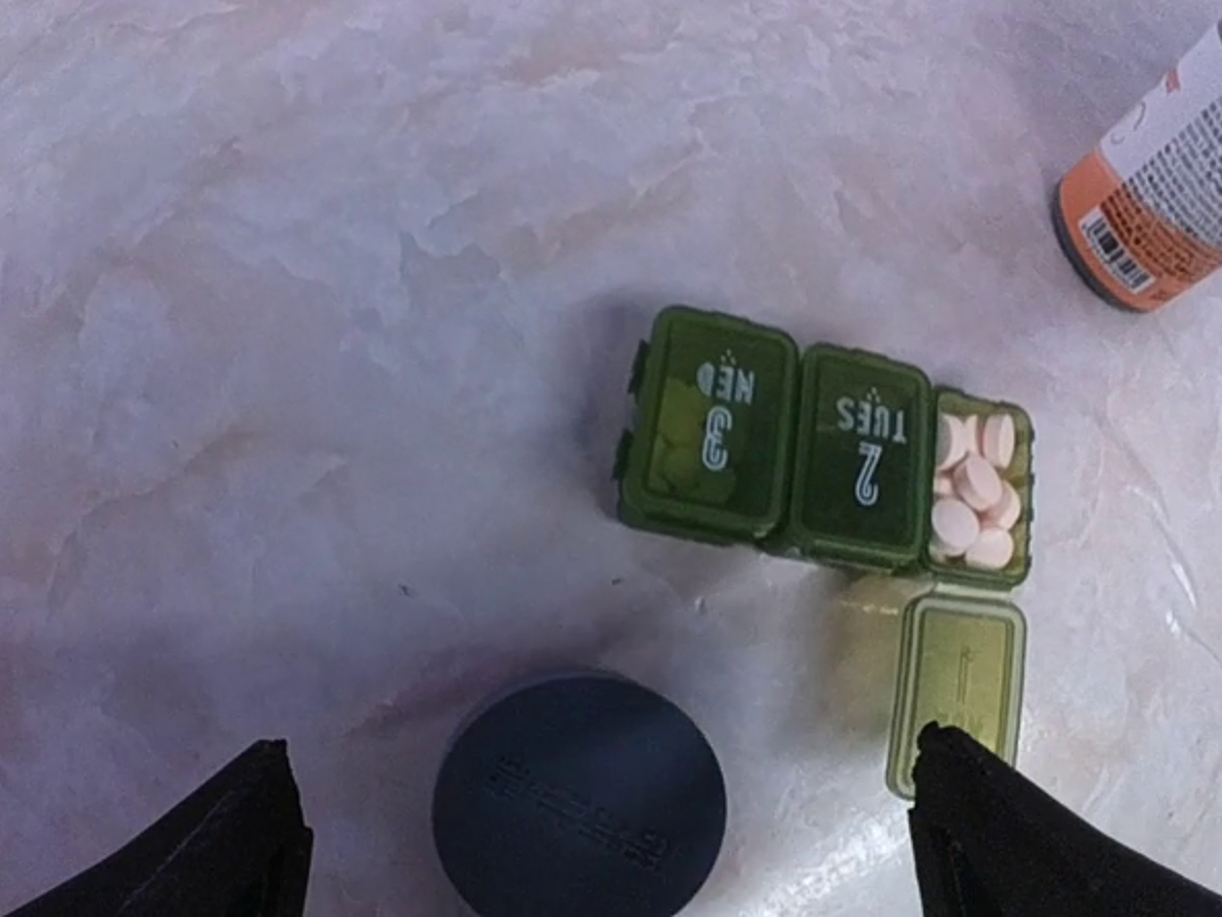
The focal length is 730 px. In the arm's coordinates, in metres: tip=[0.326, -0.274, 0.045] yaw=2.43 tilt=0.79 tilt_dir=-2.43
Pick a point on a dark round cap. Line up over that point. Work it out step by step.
Dark round cap: at (582, 792)
Spot straight below the gripper: (589, 764)
Offset right in the picture: about -0.002 m
Offset up in the picture: about -0.005 m
Picture right, in the arm's axes = (cos(yaw), sin(yaw)) = (cos(2.43), sin(2.43)) = (-0.757, 0.653)
Picture up, in the arm's axes = (-sin(yaw), cos(yaw)) = (-0.653, -0.757)
Move = offset right * picture right + offset up * picture up = -0.002 * (-0.757, 0.653) + (-0.005) * (-0.653, -0.757) = (0.005, 0.002) m
Goal = tip + move = (0.326, -0.274) + (0.005, 0.002) = (0.331, -0.272) m
Distance to move = sqrt(0.005^2 + 0.002^2) = 0.005 m
Lined up before the move (within 0.02 m)? 0.005 < 0.02, so yes
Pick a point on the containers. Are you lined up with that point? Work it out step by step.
Containers: at (792, 446)
Spot straight below the gripper: (589, 764)
Offset right in the picture: about 0.037 m
Offset up in the picture: about 0.054 m
Picture right, in the arm's axes = (cos(yaw), sin(yaw)) = (cos(2.43), sin(2.43)) = (-0.757, 0.653)
Picture up, in the arm's axes = (-sin(yaw), cos(yaw)) = (-0.653, -0.757)
Move = offset right * picture right + offset up * picture up = 0.037 * (-0.757, 0.653) + 0.054 * (-0.653, -0.757) = (-0.063, -0.017) m
Goal = tip + move = (0.326, -0.274) + (-0.063, -0.017) = (0.263, -0.291) m
Distance to move = sqrt((-0.063)^2 + (-0.017)^2) = 0.065 m
Lined up (within 0.02 m)? 0.065 >= 0.02, so no
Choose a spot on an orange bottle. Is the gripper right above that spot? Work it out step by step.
Orange bottle: at (1169, 176)
Spot straight below the gripper: (589, 764)
Offset right in the picture: about 0.149 m
Offset up in the picture: about 0.120 m
Picture right, in the arm's axes = (cos(yaw), sin(yaw)) = (cos(2.43), sin(2.43)) = (-0.757, 0.653)
Picture up, in the arm's axes = (-sin(yaw), cos(yaw)) = (-0.653, -0.757)
Move = offset right * picture right + offset up * picture up = 0.149 * (-0.757, 0.653) + 0.120 * (-0.653, -0.757) = (-0.191, 0.006) m
Goal = tip + move = (0.326, -0.274) + (-0.191, 0.006) = (0.135, -0.268) m
Distance to move = sqrt((-0.191)^2 + 0.006^2) = 0.191 m
Lined up (within 0.02 m)? 0.191 >= 0.02, so no
